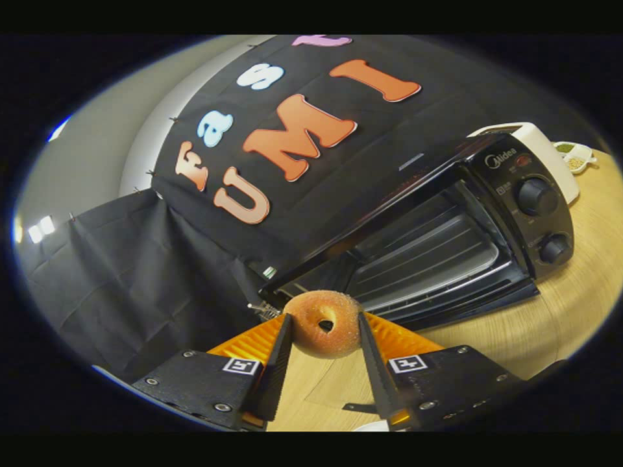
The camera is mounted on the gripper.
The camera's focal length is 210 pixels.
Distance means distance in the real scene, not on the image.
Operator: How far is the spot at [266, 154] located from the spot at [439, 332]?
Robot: The spot at [266, 154] and the spot at [439, 332] are 34.3 inches apart.
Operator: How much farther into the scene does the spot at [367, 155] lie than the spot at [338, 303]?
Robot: Along the optical axis, the spot at [367, 155] lies beyond the spot at [338, 303] by 21.6 inches.
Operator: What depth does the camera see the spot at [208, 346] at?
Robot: The distance between the lens and the spot at [208, 346] is 33.4 inches.
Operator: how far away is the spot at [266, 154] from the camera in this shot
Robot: The spot at [266, 154] sits 32.0 inches from the camera.
